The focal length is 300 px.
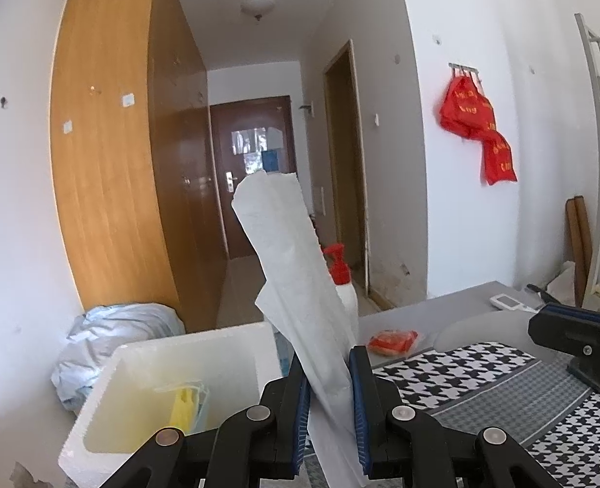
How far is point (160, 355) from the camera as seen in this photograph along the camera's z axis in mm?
270

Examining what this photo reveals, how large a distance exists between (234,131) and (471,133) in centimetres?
300.4

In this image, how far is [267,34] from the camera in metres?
2.60

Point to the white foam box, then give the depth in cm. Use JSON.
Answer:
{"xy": [141, 376], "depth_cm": 26.0}

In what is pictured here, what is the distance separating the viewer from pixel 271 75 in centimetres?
351.1

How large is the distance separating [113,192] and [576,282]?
3.01 metres

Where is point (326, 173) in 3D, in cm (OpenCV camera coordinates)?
(27.0, -75.1, 311.3)

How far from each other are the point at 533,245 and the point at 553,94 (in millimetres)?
1153

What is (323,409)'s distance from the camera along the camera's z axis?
94 mm

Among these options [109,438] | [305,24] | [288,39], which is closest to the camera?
[109,438]

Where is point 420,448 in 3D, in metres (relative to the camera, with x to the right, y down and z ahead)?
(0.028, 0.049, 0.056)

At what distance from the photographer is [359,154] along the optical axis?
218.5 centimetres

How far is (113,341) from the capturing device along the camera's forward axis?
3.437 ft

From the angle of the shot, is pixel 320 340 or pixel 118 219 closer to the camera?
pixel 320 340

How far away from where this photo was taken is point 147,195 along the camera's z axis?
49.41 inches

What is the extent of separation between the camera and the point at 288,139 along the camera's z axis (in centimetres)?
373.8

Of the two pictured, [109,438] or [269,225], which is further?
[109,438]

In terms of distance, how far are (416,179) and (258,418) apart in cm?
154.5
